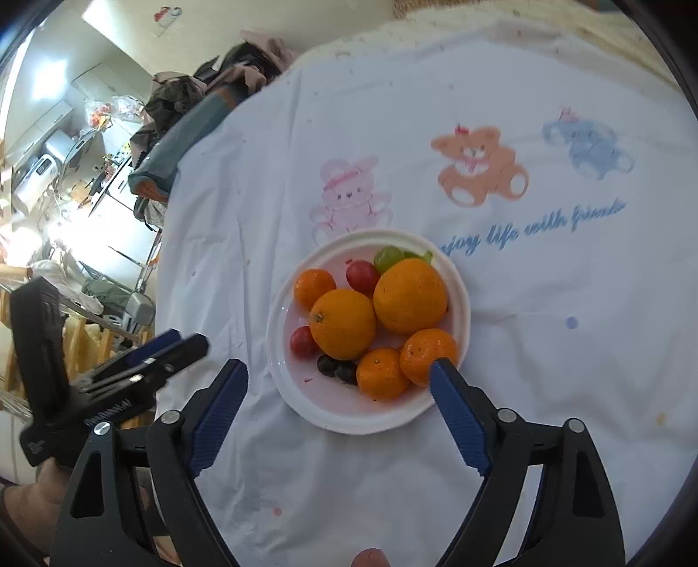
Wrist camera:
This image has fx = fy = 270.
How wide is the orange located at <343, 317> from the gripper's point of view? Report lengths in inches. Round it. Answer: About 2 in, judging by the image.
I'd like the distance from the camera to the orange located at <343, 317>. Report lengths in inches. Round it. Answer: Estimated at 8 in.
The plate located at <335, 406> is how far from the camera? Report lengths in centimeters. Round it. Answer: About 23 cm from the camera.
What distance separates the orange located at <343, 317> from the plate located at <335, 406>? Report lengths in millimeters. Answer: Around 83 mm, point to point.
